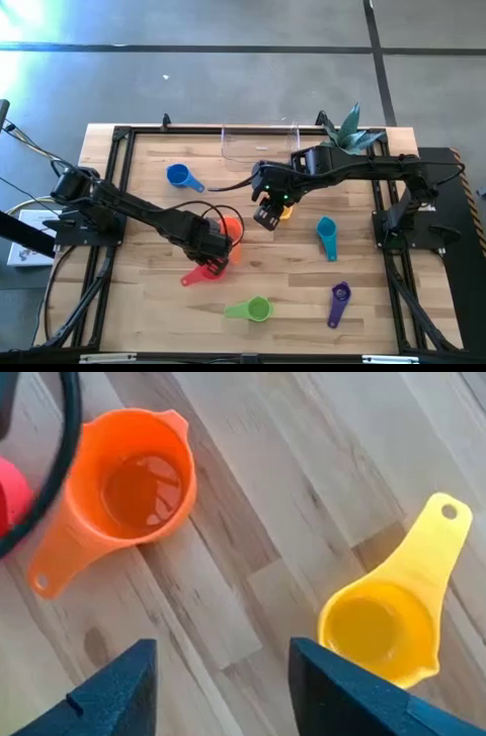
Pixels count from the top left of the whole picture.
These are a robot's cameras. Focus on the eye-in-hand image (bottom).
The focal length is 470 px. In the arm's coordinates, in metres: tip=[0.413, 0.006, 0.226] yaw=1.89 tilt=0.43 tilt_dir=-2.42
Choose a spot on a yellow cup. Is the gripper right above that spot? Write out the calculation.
Yellow cup: at (384, 618)
Where the gripper would land: (257, 614)
Gap right in the image: about 0.088 m
Gap up in the image: about -0.002 m
Image right, in the arm's axes = (cos(yaw), sin(yaw)) = (cos(1.89), sin(1.89)) = (-0.314, 0.949)
Image up, in the arm's axes = (-sin(yaw), cos(yaw)) = (-0.949, -0.314)
Move = gap right * image right + gap up * image up = 0.088 * (-0.314, 0.949) + (-0.002) * (-0.949, -0.314) = (-0.026, 0.084) m
Goal = tip + move = (0.413, 0.006) + (-0.026, 0.084) = (0.387, 0.090) m
Distance to move = sqrt((-0.026)^2 + 0.084^2) = 0.088 m
Lined up (within 0.02 m)? 0.088 >= 0.02, so no
